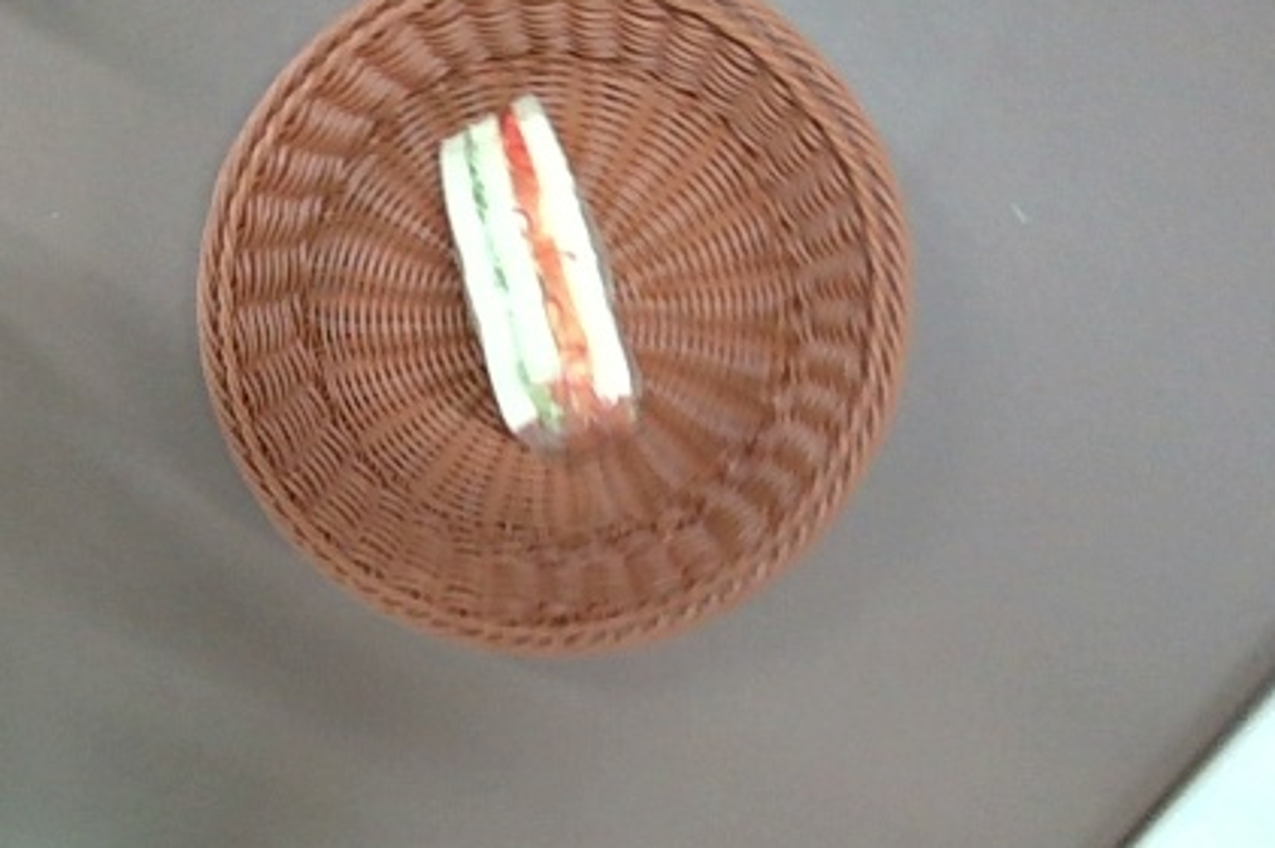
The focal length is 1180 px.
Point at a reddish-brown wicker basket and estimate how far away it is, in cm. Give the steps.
Location: (734, 174)
Opposite edges: (304, 549), (807, 46)
Size in the image = sqrt((807 - 304)^2 + (549 - 46)^2) = 711 px
Actual size ≈ 29.1 cm
Distance = focal length * actual size / size in the image = 1180 * 29.1 / 711 = 48.3 cm
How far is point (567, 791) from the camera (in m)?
0.610
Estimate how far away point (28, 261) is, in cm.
54.9
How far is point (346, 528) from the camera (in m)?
0.533
